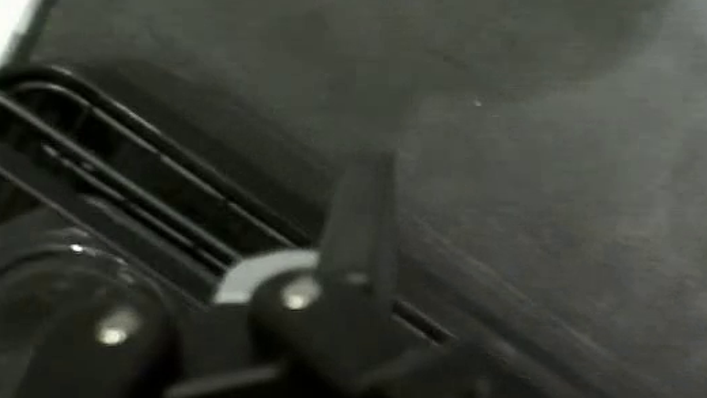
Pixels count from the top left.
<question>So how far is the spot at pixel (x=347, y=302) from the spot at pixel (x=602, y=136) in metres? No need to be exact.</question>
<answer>0.26</answer>
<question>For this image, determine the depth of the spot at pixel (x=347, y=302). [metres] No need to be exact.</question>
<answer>0.12</answer>
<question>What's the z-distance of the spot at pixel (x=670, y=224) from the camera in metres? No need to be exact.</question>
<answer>0.36</answer>
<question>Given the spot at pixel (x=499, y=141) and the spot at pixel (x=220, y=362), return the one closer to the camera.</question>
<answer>spot at pixel (x=220, y=362)</answer>
